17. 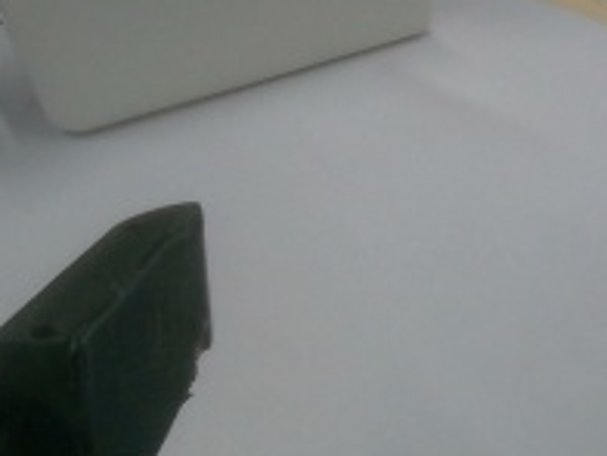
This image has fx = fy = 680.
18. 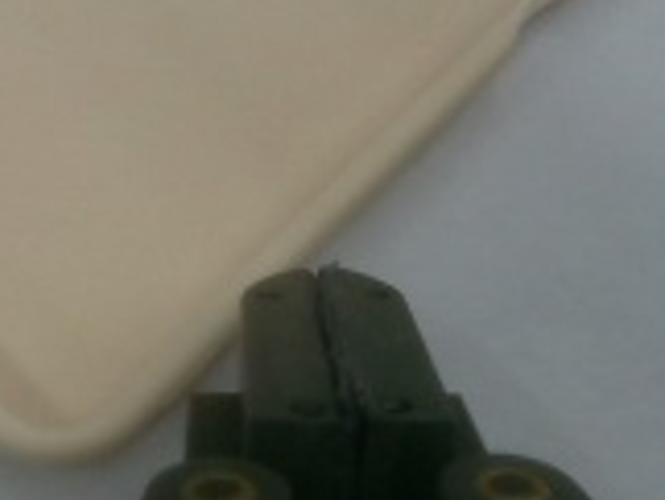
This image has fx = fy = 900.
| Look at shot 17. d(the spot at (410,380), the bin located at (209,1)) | 24.4 cm |
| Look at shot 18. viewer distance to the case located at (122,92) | 12.7 cm |
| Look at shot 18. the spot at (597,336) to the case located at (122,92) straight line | 7.9 cm |
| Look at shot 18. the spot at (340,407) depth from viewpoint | 7.7 cm |
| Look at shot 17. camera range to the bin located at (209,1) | 37.6 cm |
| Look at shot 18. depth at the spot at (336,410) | 7.6 cm |
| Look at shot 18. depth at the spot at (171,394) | 9.5 cm |
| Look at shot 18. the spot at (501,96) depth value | 14.8 cm |
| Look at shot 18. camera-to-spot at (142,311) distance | 10.2 cm |
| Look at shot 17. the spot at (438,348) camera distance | 24.3 cm |
